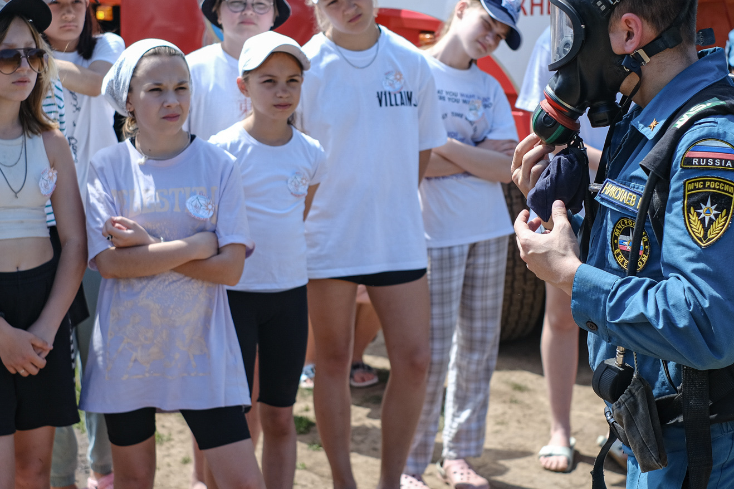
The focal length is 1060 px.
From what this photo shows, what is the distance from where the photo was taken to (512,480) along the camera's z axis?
4083mm

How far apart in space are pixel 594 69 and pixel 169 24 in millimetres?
2821

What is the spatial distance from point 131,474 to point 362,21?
5.17 ft

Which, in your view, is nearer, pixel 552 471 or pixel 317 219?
pixel 317 219

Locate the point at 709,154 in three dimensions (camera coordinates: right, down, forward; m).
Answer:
(0.56, -0.15, 1.72)

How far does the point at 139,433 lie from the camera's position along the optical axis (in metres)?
2.94

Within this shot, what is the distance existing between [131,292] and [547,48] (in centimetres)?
180

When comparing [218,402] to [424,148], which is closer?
[218,402]

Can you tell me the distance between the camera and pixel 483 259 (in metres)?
3.88

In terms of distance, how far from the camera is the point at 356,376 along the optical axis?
4.92m

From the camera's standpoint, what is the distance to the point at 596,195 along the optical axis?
1971 millimetres

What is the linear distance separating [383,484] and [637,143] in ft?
6.91

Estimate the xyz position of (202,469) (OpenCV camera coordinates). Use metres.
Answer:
(-0.56, 0.77, 3.69)

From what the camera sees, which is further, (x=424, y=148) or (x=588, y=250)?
(x=424, y=148)

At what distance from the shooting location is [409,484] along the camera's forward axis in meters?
3.86

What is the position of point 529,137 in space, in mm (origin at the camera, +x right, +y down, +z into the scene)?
(337, -220, 2167)

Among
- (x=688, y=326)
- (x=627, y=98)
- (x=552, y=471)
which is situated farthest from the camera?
(x=552, y=471)

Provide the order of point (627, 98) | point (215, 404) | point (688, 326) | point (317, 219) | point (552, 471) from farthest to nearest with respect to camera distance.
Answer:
point (552, 471), point (317, 219), point (215, 404), point (627, 98), point (688, 326)

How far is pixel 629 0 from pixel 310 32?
2801mm

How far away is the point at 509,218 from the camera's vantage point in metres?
4.03

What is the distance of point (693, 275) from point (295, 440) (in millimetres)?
2003

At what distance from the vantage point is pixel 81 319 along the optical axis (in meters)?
3.13

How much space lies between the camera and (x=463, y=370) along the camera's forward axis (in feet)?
13.1
